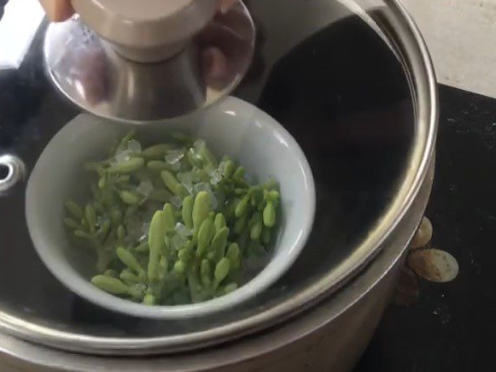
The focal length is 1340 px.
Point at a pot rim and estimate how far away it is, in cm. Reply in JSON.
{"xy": [160, 345], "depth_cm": 42.0}
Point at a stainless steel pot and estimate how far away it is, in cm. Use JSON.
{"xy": [12, 115], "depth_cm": 51.6}
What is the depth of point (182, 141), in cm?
50.5
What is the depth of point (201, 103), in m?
0.481
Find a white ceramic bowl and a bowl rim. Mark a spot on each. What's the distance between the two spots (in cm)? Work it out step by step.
White ceramic bowl: at (220, 138), depth ~ 50.9 cm
Bowl rim: at (189, 309), depth ~ 44.7 cm
Gap across the image ~ 5.4 cm
Depth gap = 50.9 - 44.7 = 6.2 cm
Distance = sqrt(gap across the image**2 + depth gap**2) = sqrt(5.4**2 + 6.2**2) = 8.2 cm
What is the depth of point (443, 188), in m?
0.571
